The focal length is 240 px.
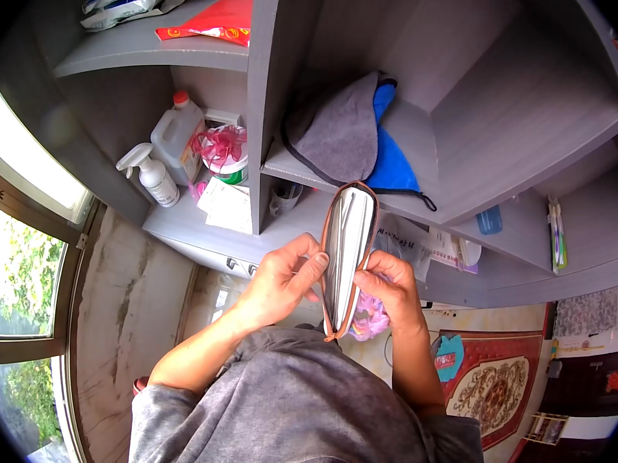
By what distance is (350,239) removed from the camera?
29.3 centimetres

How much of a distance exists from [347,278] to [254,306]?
0.120 m

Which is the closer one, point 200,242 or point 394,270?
point 394,270

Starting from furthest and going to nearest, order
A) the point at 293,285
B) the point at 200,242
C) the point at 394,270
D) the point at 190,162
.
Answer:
1. the point at 200,242
2. the point at 190,162
3. the point at 394,270
4. the point at 293,285

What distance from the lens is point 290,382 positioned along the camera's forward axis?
0.784 feet

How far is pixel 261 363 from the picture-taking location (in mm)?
262

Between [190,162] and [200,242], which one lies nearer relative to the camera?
[190,162]

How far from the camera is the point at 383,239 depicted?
611mm

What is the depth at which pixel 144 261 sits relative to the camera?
62.5cm

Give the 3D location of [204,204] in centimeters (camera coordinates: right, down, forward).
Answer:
(-26.6, -6.8, 55.7)

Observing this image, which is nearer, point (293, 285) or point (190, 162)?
point (293, 285)

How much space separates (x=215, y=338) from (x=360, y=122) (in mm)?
310

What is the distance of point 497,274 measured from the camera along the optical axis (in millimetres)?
699

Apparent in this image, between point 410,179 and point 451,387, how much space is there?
175.8cm

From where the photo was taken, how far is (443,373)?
886 mm

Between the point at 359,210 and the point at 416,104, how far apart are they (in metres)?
0.289

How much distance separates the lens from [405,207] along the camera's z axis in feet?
1.033

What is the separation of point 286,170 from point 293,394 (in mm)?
270

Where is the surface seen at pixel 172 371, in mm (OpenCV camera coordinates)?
(-184, 189, 237)

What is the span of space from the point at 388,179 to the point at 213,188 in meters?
0.442

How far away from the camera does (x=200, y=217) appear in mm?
561

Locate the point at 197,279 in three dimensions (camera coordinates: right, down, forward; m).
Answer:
(-0.614, 0.264, 1.186)

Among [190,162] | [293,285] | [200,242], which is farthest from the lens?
[200,242]
